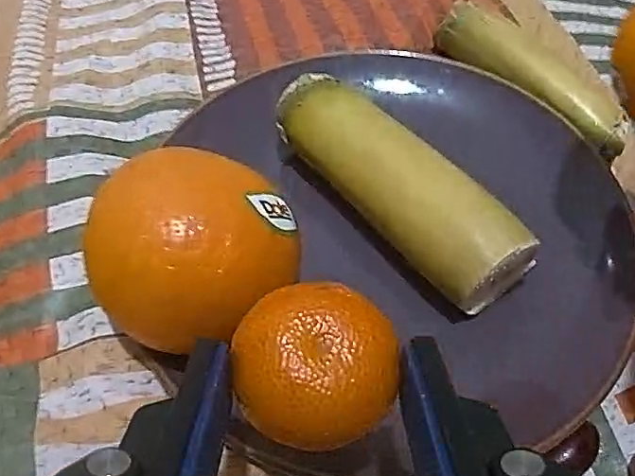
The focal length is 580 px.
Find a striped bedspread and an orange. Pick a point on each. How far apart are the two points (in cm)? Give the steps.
Striped bedspread: at (14, 8), depth ≈ 30.0 cm
Orange: at (314, 354), depth ≈ 11.3 cm
Difference in the image plane ≈ 23.5 cm
Depth difference = 30.0 - 11.3 = 18.7 cm
Straight-line distance = sqrt(difference in the image plane^2 + depth difference^2) = sqrt(23.5^2 + 18.7^2) = 30.0 cm
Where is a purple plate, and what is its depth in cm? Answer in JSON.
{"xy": [540, 354], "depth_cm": 18.7}
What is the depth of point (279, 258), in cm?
16.3
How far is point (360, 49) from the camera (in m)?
0.27
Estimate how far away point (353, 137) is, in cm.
21.5
